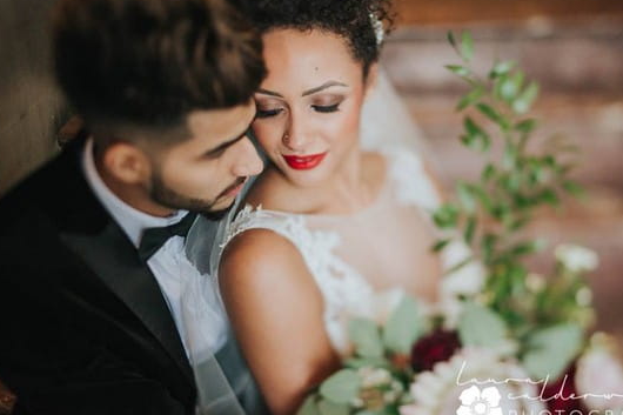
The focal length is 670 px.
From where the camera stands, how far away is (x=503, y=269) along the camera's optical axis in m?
1.19

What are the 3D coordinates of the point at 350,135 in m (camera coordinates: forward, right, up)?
(1.06, 0.06, 0.11)

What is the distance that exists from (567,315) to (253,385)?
577 mm

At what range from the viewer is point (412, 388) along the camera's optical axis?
92cm

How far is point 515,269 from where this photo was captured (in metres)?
1.14

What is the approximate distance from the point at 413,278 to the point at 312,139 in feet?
1.65

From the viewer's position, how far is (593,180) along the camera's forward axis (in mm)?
2365

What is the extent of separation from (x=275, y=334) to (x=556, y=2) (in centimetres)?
198

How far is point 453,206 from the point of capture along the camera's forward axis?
1.19 m

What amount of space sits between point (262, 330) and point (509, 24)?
1.75m

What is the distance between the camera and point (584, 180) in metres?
2.36

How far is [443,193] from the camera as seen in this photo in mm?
1541

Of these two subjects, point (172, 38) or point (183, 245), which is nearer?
point (172, 38)

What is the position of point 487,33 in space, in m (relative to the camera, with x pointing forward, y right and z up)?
(2.33, 0.62, 0.61)

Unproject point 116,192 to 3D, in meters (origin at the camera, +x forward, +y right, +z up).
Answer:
(0.81, -0.23, 0.02)

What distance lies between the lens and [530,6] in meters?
2.45

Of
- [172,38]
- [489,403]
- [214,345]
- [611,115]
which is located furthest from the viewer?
[611,115]

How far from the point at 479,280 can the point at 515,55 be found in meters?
1.21

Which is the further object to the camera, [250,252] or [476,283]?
[476,283]

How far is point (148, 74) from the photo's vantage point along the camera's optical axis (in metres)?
0.67

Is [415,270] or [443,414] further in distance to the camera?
[415,270]

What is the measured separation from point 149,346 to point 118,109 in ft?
1.11

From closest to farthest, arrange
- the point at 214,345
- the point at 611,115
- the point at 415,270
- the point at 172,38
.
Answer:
1. the point at 172,38
2. the point at 214,345
3. the point at 415,270
4. the point at 611,115
